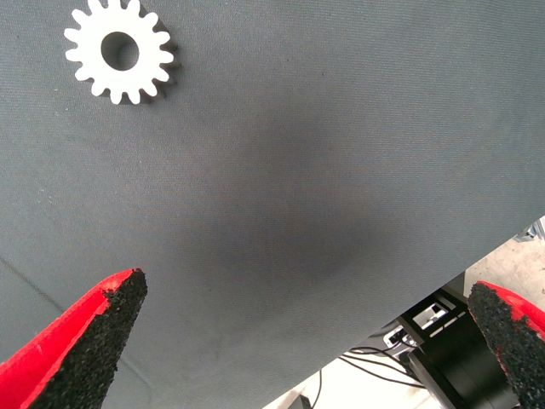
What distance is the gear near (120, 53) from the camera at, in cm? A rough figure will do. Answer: 14
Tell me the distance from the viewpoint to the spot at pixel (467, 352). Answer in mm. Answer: 459
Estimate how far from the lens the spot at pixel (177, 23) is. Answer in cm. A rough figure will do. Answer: 15
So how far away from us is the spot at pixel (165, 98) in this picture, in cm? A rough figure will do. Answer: 16
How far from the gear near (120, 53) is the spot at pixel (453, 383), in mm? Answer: 521
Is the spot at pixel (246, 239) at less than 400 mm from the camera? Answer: Yes
